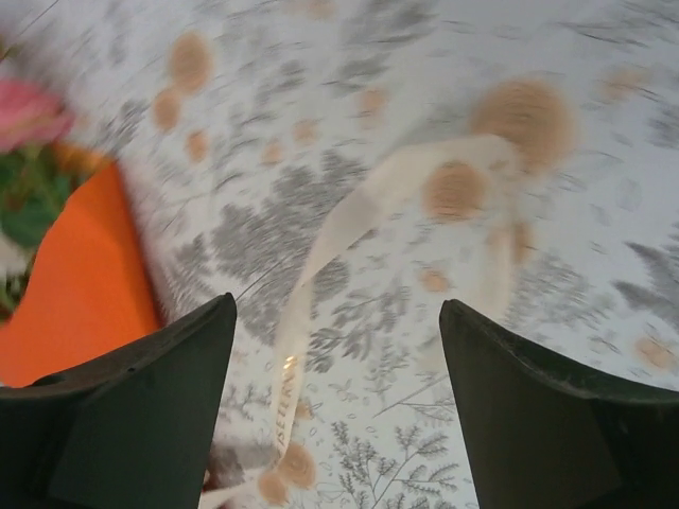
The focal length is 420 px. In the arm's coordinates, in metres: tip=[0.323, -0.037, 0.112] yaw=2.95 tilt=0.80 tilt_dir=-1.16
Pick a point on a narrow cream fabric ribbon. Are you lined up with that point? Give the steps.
Narrow cream fabric ribbon: pixel (393, 182)
Going straight down, the gripper lands at: (428, 252)
Error right in the image ≈ -0.023 m
Error up in the image ≈ 0.037 m
Image right, in the arm's axes = (cos(yaw), sin(yaw)) = (cos(2.95), sin(2.95)) = (-0.982, 0.190)
Image up, in the arm's axes = (-sin(yaw), cos(yaw)) = (-0.190, -0.982)
Move = error right × image right + error up × image up = -0.023 × (-0.982, 0.190) + 0.037 × (-0.190, -0.982) = (0.016, -0.041) m
Goal = tip + move = (0.323, -0.037) + (0.016, -0.041) = (0.339, -0.078) m
Distance to move = √(0.016² + (-0.041)²) = 0.044 m
Lined up (within 0.02 m)? 0.044 ≥ 0.02, so no
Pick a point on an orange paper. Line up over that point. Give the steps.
Orange paper: pixel (86, 306)
Going straight down, the gripper lands at: (428, 252)
Error right in the image ≈ -0.271 m
Error up in the image ≈ -0.070 m
Image right, in the arm's axes = (cos(yaw), sin(yaw)) = (cos(2.95), sin(2.95)) = (-0.982, 0.190)
Image up, in the arm's axes = (-sin(yaw), cos(yaw)) = (-0.190, -0.982)
Move = error right × image right + error up × image up = -0.271 × (-0.982, 0.190) + (-0.070) × (-0.190, -0.982) = (0.279, 0.017) m
Goal = tip + move = (0.323, -0.037) + (0.279, 0.017) = (0.602, -0.020) m
Distance to move = √(0.279² + 0.017²) = 0.280 m
Already lined up (within 0.02 m)? 0.280 ≥ 0.02, so no
